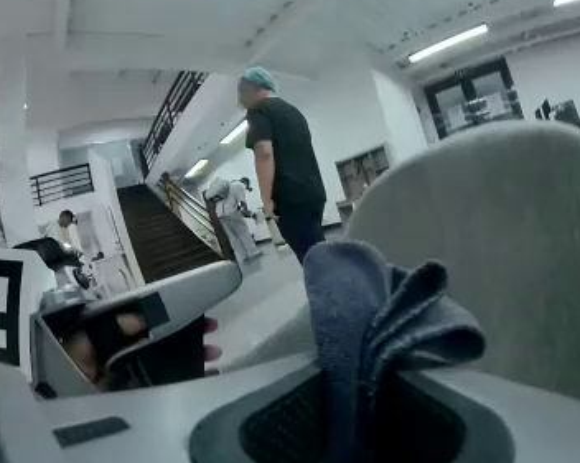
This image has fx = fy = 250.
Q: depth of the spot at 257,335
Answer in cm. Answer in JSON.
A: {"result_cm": 185.4}
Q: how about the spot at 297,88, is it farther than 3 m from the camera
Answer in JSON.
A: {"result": true}
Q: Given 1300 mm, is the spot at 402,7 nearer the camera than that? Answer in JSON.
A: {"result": false}
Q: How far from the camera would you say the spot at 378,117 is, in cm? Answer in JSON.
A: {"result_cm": 298.0}
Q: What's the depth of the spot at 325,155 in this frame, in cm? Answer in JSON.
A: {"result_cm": 380.1}
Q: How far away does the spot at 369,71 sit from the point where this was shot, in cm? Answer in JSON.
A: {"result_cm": 287.7}
